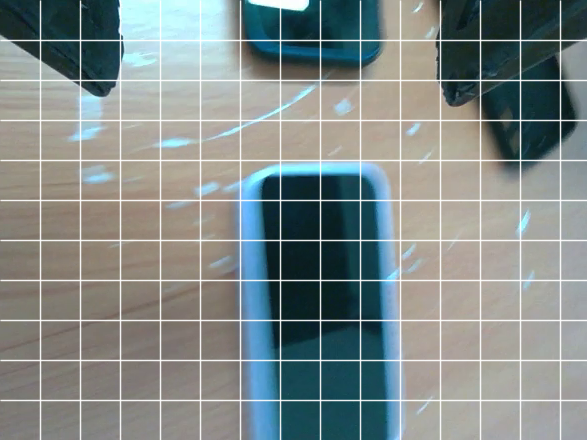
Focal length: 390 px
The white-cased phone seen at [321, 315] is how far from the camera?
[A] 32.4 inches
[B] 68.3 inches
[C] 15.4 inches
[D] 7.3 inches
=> [D]
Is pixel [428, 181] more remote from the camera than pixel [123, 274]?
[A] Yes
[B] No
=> [A]
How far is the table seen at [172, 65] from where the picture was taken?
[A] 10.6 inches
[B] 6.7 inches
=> [B]
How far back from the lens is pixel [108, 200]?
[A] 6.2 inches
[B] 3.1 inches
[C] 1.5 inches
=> [A]
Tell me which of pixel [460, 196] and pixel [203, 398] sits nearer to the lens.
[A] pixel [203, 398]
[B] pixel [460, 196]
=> [A]
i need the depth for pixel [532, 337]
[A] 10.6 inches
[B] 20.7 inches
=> [A]
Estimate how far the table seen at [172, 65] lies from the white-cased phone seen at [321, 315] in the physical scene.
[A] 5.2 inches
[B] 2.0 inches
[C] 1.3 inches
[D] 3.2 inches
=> [A]
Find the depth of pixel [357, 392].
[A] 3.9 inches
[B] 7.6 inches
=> [B]
